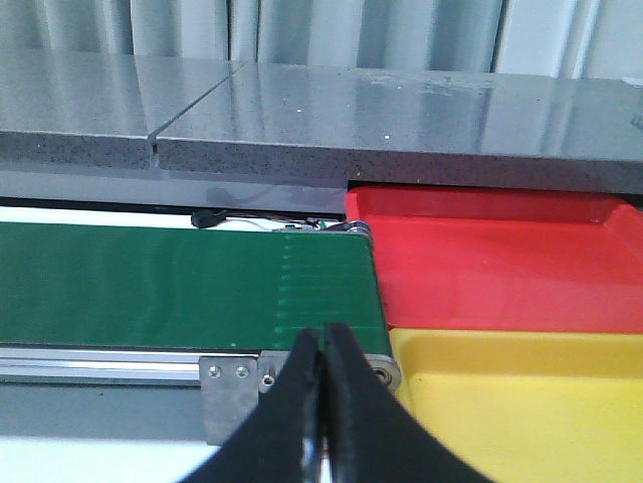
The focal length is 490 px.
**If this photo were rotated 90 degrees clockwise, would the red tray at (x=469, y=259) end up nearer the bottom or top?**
bottom

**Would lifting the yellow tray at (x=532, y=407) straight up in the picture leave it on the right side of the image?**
yes

